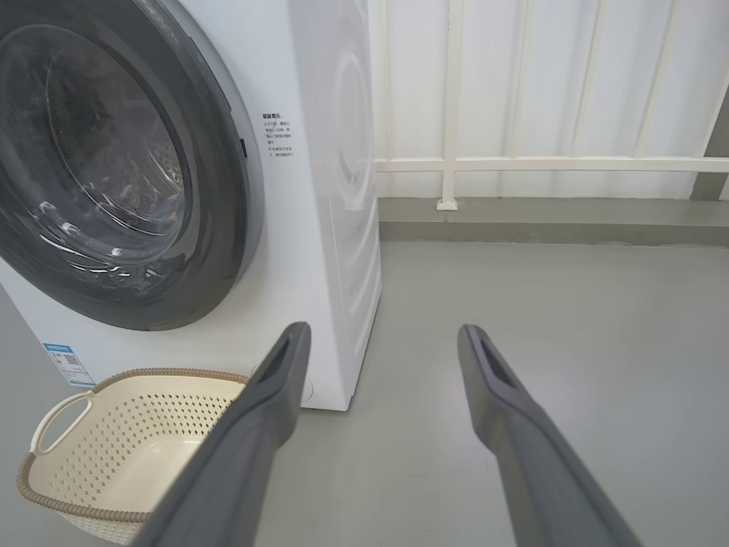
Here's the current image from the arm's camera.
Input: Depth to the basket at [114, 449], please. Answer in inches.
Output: Around 22.8 in
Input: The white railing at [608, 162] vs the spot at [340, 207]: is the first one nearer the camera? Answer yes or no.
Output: No
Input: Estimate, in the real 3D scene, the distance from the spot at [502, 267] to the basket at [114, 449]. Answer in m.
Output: Around 0.986 m
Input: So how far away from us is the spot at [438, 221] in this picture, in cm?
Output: Around 124.7 cm
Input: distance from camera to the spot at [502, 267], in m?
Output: Around 1.089 m
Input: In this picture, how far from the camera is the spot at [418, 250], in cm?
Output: Around 122.9 cm
